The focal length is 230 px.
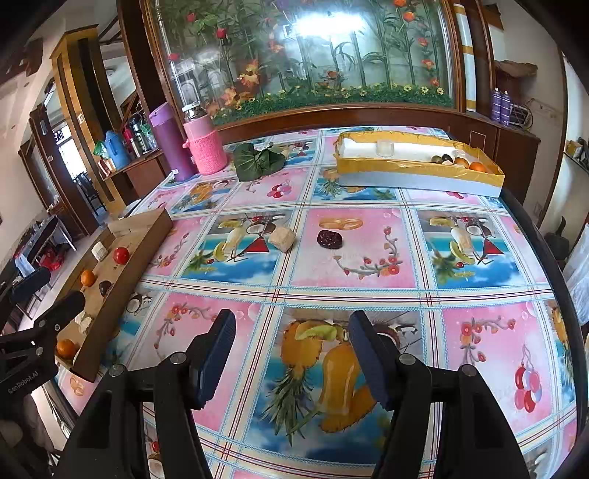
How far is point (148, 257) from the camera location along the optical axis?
301mm

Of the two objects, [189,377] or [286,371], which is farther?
[286,371]

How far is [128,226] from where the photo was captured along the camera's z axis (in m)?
0.382

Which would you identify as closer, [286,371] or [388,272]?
[286,371]

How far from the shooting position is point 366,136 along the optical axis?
42.0 cm

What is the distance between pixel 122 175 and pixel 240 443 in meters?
2.425

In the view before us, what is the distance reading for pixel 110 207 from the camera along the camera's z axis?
184.8 cm

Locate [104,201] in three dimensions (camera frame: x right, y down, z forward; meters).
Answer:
(-2.055, -0.578, 1.805)

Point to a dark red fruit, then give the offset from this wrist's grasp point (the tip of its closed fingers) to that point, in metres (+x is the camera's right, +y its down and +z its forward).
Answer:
(329, 238), offset (0.040, -0.053, 0.111)

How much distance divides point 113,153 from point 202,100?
89.2 cm

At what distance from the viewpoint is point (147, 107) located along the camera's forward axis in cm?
114.9

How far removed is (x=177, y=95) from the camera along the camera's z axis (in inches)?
44.39

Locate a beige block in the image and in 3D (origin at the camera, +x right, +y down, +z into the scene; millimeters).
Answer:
(282, 238), at (-9, -17, 246)

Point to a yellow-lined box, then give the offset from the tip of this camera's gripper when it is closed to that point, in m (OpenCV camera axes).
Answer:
[411, 170], offset (0.172, -0.157, 0.147)

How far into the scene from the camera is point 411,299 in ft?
0.597

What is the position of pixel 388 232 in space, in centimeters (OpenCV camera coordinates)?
(11.5, -2.5, 24.8)

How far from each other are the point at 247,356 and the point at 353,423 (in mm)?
102

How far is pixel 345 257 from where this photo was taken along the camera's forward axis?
0.235m

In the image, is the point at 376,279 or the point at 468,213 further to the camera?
the point at 468,213

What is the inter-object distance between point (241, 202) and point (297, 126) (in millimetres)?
1048
